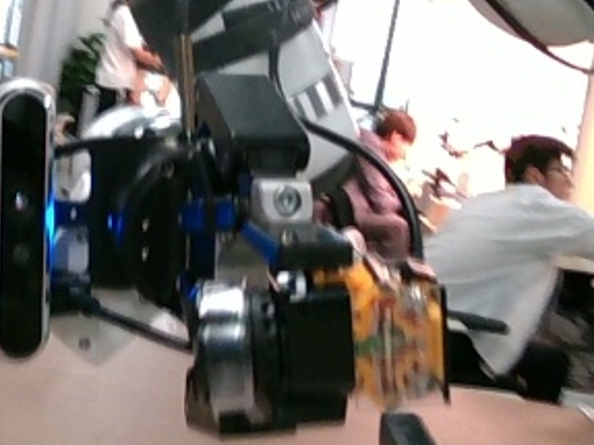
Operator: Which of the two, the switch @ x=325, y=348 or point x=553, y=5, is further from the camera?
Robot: point x=553, y=5
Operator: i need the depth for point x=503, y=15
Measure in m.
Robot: 0.551 metres
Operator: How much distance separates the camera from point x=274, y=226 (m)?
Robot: 0.279 metres
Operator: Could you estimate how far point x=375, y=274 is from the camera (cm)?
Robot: 26.3 centimetres
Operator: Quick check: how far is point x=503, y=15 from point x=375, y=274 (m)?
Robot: 0.347 metres
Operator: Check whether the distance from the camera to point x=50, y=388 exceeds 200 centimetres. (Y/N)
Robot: N
